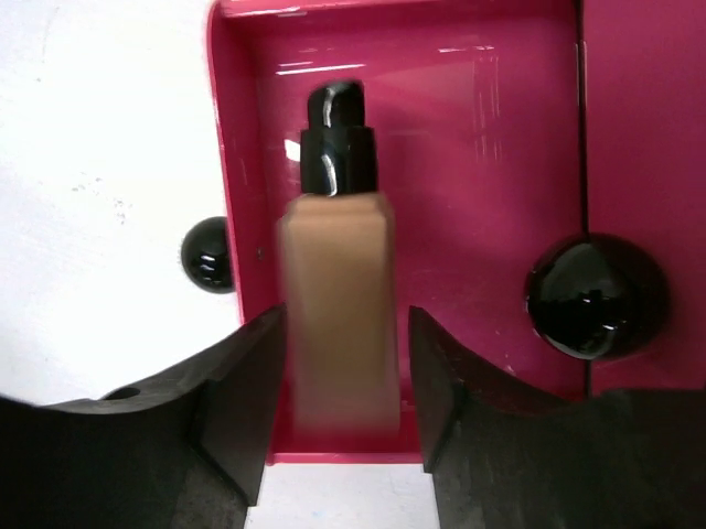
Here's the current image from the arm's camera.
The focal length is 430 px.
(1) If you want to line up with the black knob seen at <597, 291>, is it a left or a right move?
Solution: right
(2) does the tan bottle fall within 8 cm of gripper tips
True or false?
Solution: true
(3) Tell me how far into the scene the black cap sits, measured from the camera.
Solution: 12.9 cm
